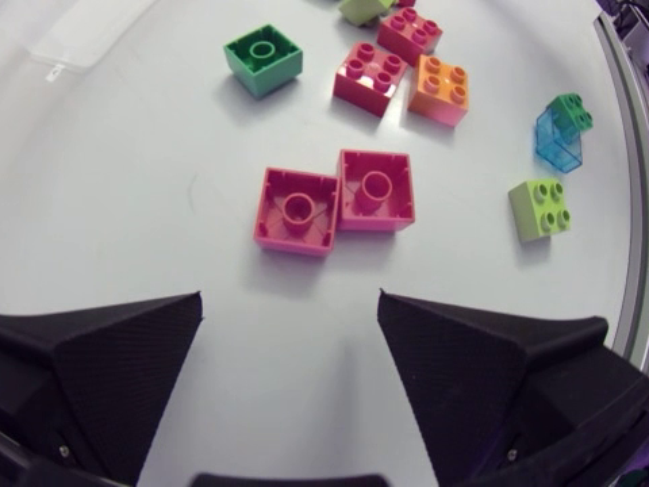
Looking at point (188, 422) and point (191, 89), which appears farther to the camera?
point (191, 89)

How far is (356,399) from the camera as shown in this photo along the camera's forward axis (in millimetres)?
132

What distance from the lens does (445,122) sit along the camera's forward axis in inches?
6.30

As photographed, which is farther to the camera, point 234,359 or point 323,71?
point 323,71

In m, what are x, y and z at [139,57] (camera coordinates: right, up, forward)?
(-0.125, 0.128, 0.154)

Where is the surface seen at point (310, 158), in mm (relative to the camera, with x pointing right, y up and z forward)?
(-7, 42, 150)

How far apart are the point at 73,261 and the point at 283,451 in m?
0.15

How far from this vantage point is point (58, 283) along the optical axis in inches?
4.94

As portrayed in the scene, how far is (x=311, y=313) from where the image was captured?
0.451 ft

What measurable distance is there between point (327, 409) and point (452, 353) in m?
0.09

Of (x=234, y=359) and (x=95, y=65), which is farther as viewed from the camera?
(x=95, y=65)

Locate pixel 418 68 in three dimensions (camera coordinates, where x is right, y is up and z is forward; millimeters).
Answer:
(57, 99, 150)

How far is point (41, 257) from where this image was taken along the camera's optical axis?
0.13m

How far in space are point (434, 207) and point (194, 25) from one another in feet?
0.66

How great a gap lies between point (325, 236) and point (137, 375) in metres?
0.10

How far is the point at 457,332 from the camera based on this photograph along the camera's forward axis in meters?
0.07

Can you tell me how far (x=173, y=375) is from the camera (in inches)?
3.20

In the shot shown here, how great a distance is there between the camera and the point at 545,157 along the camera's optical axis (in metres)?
0.16

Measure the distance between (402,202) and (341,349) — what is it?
0.238ft

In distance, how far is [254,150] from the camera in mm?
148

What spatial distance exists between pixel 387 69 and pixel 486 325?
139 millimetres
